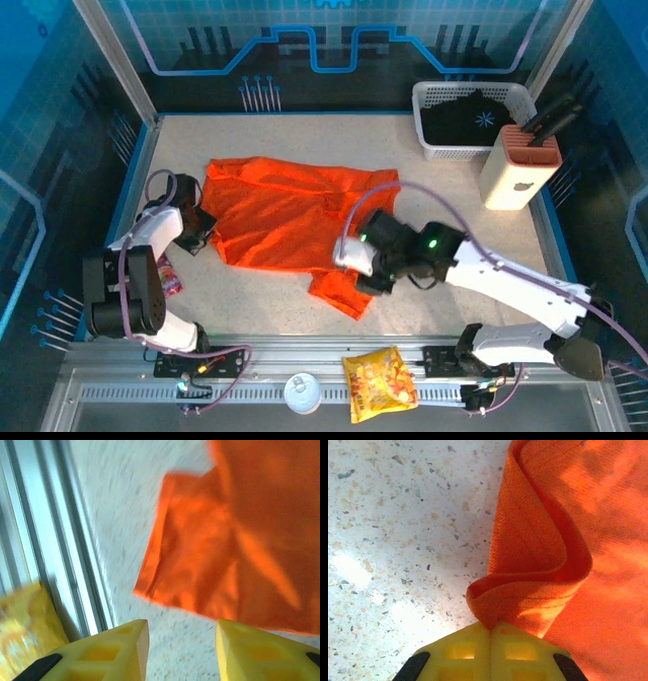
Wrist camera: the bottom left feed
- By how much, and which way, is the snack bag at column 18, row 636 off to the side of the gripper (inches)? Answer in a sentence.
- With respect to the gripper tips, the lateral displacement of the snack bag at column 18, row 636 is 6.3 inches to the left.
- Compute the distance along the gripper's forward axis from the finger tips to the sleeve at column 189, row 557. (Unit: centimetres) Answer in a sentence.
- Moving straight along its axis, the tool tip reaches the level of the sleeve at column 189, row 557 after 14.8 centimetres.
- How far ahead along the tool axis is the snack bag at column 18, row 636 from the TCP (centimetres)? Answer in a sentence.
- To be level with the snack bag at column 18, row 636, the gripper must still advance 8.5 centimetres.
